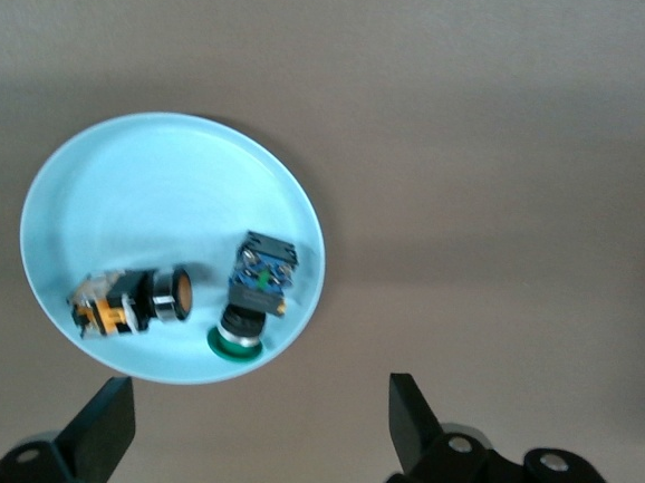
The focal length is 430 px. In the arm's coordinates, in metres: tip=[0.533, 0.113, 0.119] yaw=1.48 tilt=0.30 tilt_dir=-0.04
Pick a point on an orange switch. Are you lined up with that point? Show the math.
Orange switch: pixel (133, 302)
Going straight down, the gripper lands at: (271, 261)
Offset right in the picture ≈ -0.082 m
Offset up in the picture ≈ -0.019 m
Picture right, in the arm's axes = (cos(yaw), sin(yaw)) = (cos(1.48), sin(1.48)) = (0.091, 0.996)
Picture up, in the arm's axes = (-sin(yaw), cos(yaw)) = (-0.996, 0.091)
Move = offset right × picture right + offset up × picture up = -0.082 × (0.091, 0.996) + (-0.019) × (-0.996, 0.091) = (0.011, -0.083) m
Goal = tip + move = (0.533, 0.113) + (0.011, -0.083) = (0.544, 0.030) m
Distance to move = √(0.011² + (-0.083)²) = 0.084 m
Lined up (within 0.02 m)? 0.084 ≥ 0.02, so no
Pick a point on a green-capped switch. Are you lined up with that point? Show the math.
Green-capped switch: pixel (252, 296)
Going straight down, the gripper lands at: (271, 261)
Offset right in the picture ≈ -0.012 m
Offset up in the picture ≈ -0.022 m
Picture right, in the arm's axes = (cos(yaw), sin(yaw)) = (cos(1.48), sin(1.48)) = (0.091, 0.996)
Picture up, in the arm's axes = (-sin(yaw), cos(yaw)) = (-0.996, 0.091)
Move = offset right × picture right + offset up × picture up = -0.012 × (0.091, 0.996) + (-0.022) × (-0.996, 0.091) = (0.021, -0.014) m
Goal = tip + move = (0.533, 0.113) + (0.021, -0.014) = (0.554, 0.099) m
Distance to move = √(0.021² + (-0.014)²) = 0.025 m
Lined up (within 0.02 m)? 0.025 ≥ 0.02, so no
